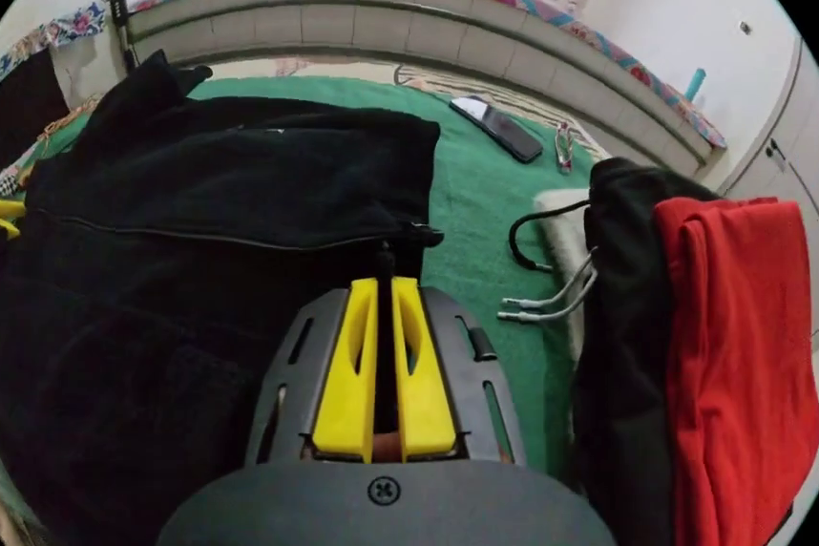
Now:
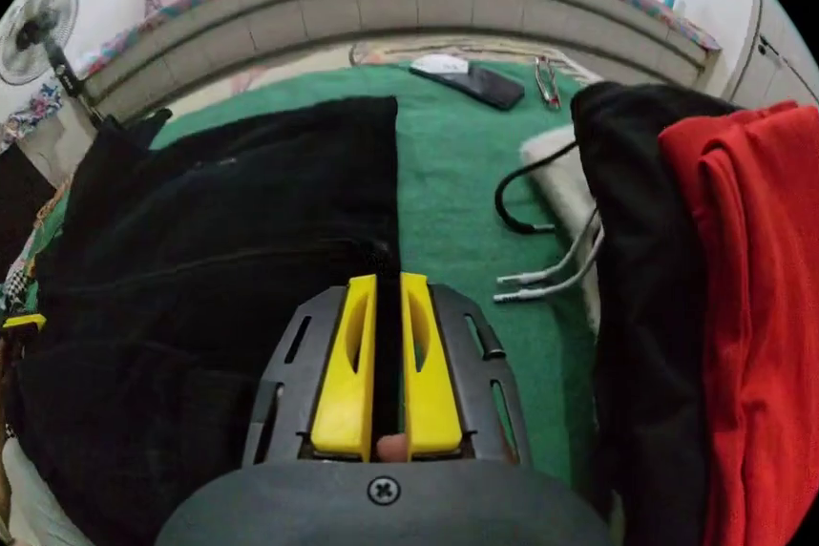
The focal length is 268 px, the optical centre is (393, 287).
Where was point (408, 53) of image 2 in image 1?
[447, 88]
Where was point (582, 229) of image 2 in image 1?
[576, 273]
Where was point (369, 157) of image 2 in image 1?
[411, 169]
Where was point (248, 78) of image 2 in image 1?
[294, 65]
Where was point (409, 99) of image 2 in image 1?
[445, 130]
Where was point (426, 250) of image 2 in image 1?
[446, 261]
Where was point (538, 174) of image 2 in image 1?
[547, 222]
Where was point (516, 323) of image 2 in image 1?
[513, 339]
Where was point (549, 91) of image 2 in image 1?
[564, 156]
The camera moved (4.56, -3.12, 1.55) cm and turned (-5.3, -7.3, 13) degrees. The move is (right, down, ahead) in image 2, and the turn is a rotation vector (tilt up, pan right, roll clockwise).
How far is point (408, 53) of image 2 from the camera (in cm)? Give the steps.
Match in image 1: (447, 88)
Lens distortion: too large to triangulate
Depth by eye ~ 45.5 cm
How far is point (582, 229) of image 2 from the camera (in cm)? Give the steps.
Match in image 1: (576, 273)
Lens distortion: too large to triangulate
Depth by eye ~ 19.5 cm
